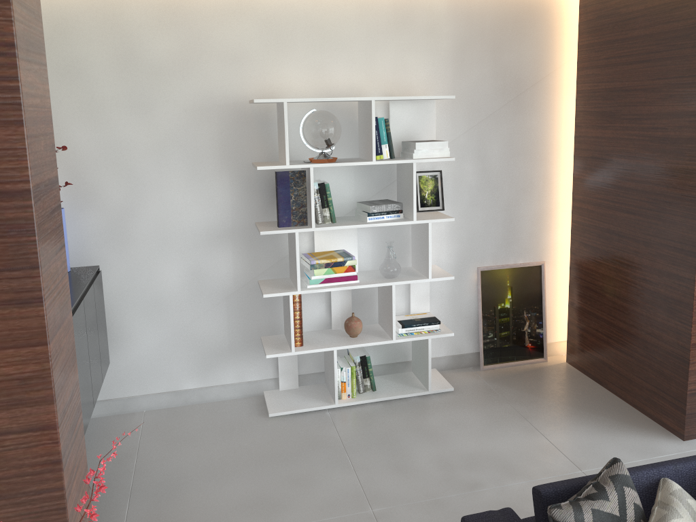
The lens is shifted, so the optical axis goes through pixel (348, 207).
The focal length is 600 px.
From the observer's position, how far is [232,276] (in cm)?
361

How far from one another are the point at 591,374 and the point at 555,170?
4.41 feet

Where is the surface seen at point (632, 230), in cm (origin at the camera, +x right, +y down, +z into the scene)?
(162, 13, 342)

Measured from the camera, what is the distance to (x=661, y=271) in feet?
10.6

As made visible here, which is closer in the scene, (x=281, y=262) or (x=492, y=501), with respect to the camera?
(x=492, y=501)

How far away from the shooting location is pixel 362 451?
311 centimetres

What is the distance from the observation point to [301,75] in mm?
3528

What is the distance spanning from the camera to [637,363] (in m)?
3.44

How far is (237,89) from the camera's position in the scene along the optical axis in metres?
3.45

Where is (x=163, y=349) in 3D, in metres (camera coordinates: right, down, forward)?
(-1.10, 0.84, 3.57)

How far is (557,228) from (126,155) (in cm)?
281

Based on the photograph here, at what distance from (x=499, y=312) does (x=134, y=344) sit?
234 centimetres

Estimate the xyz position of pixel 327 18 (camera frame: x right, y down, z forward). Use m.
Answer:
(-0.12, -1.11, 3.52)

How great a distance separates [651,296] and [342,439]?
1865 mm

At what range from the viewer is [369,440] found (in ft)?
10.5

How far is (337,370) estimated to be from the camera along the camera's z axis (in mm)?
3586

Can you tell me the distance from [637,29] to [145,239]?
2985 mm

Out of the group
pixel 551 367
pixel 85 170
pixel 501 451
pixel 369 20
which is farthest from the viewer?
pixel 551 367

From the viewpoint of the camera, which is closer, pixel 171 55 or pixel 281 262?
pixel 171 55

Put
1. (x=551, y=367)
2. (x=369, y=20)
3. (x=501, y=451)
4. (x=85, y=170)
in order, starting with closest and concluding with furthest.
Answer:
1. (x=501, y=451)
2. (x=85, y=170)
3. (x=369, y=20)
4. (x=551, y=367)

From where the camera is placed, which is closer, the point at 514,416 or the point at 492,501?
the point at 492,501

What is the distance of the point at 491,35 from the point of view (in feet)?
12.4

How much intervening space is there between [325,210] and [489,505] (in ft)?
5.61
